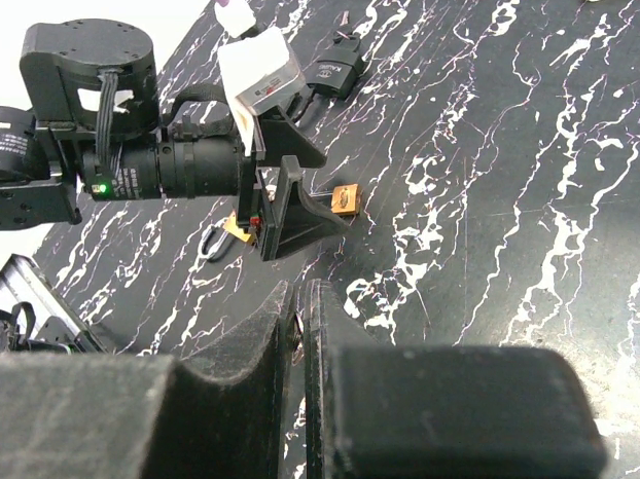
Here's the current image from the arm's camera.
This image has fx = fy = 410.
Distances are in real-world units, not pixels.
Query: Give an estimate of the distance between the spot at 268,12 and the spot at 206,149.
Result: ~0.446m
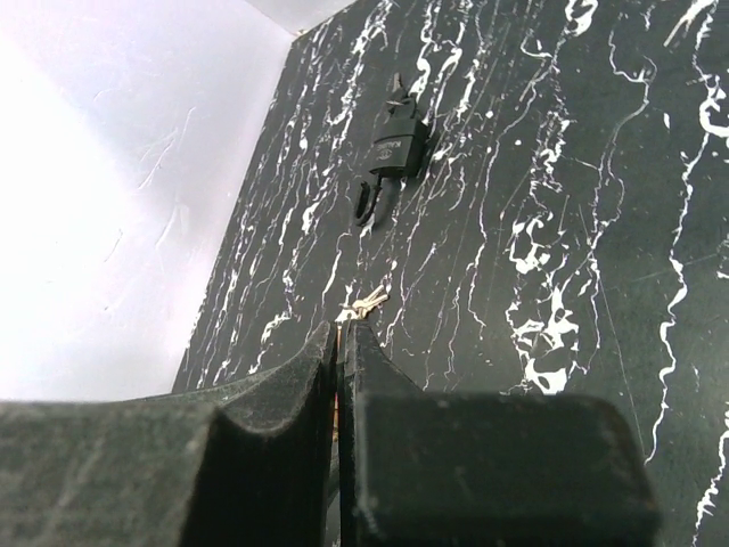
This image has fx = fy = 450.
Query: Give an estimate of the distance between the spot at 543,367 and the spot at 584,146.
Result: ~0.152m
